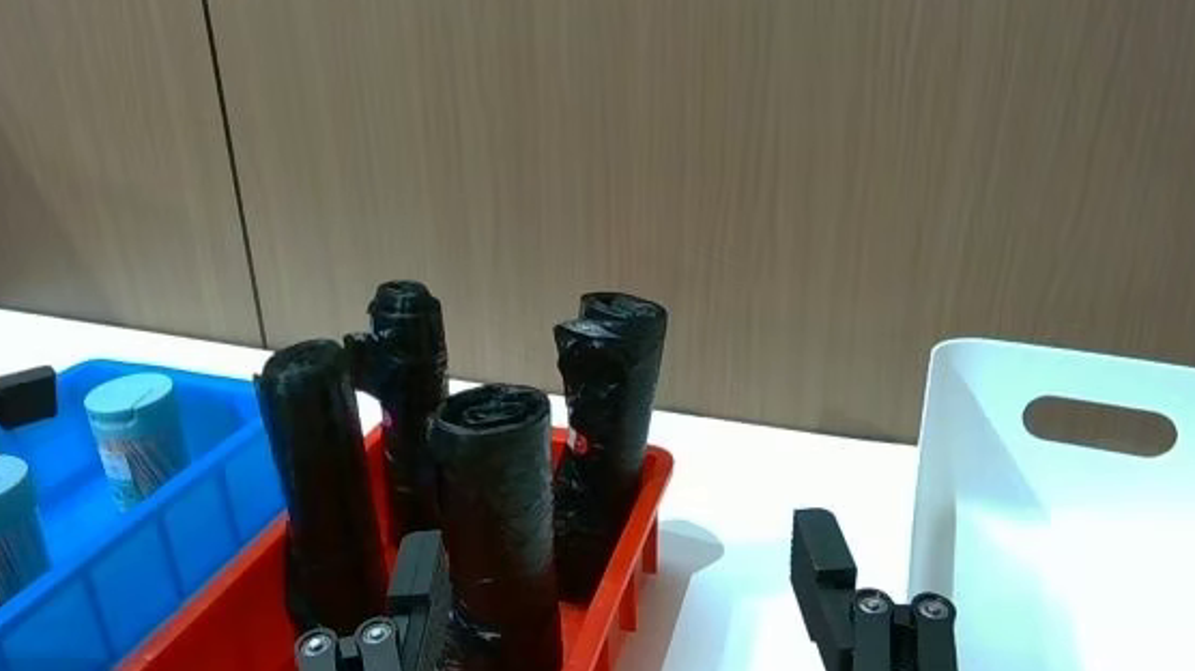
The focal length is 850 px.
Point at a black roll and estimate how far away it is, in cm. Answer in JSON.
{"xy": [334, 564], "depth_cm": 39.2}
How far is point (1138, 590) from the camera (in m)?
0.466
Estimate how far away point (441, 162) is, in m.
0.644
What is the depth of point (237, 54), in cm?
66.5
